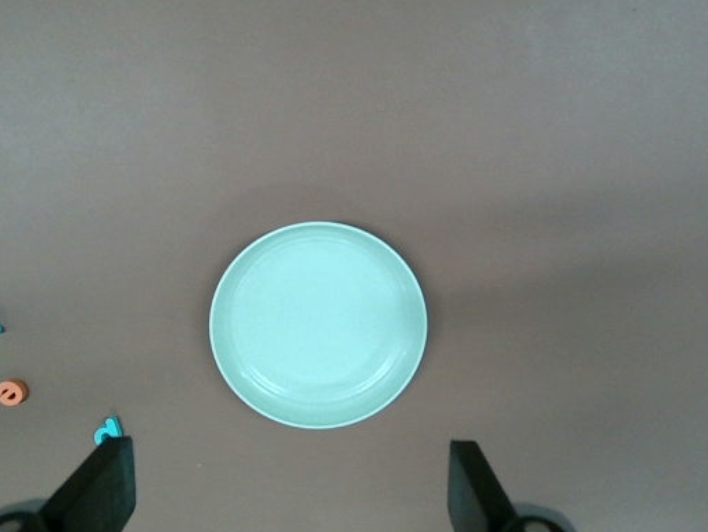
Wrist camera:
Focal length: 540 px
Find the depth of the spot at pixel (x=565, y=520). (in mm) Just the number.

578

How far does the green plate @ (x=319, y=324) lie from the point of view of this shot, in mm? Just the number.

510

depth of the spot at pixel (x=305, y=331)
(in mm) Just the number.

510

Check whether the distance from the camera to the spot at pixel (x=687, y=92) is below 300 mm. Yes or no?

no

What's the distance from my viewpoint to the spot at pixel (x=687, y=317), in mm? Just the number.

535

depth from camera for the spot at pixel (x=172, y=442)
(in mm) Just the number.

533

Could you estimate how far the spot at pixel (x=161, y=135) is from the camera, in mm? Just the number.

466

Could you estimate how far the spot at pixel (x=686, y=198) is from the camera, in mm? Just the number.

508

